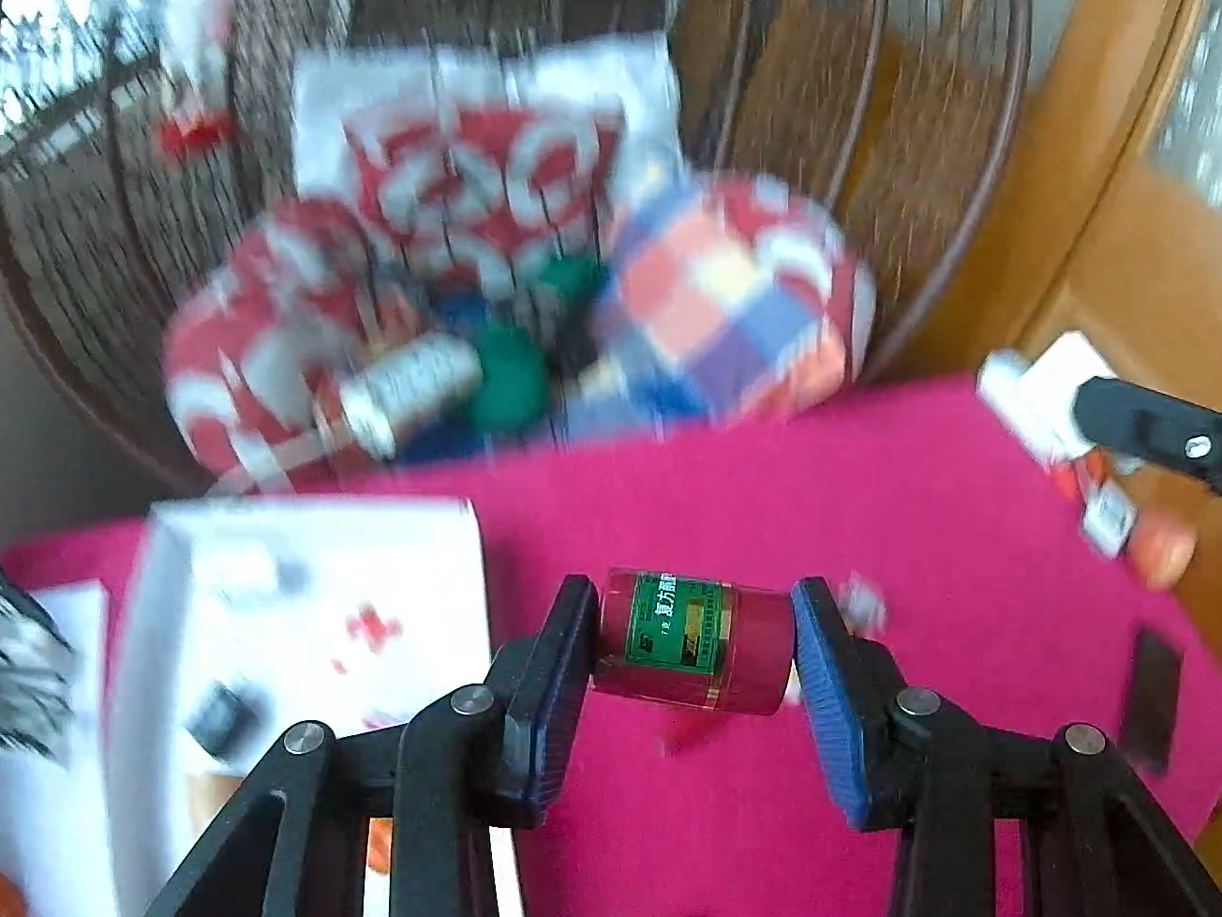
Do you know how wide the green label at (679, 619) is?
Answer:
About 0.7 inches.
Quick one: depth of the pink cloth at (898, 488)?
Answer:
About 20.1 inches.
